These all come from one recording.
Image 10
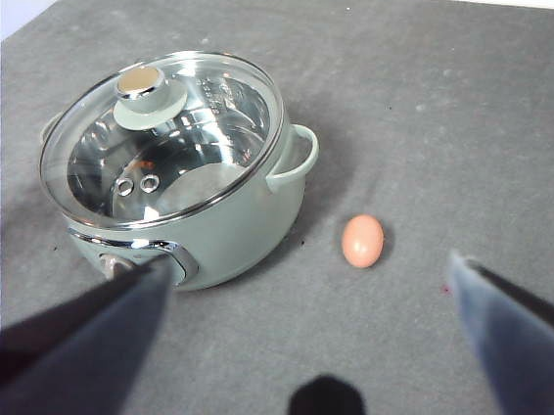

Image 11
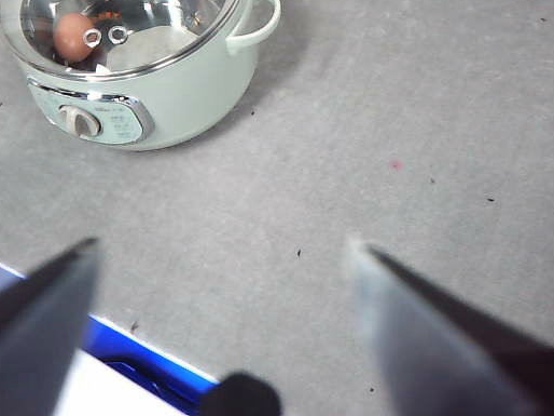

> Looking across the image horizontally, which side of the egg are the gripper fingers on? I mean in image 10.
left
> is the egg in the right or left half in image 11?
left
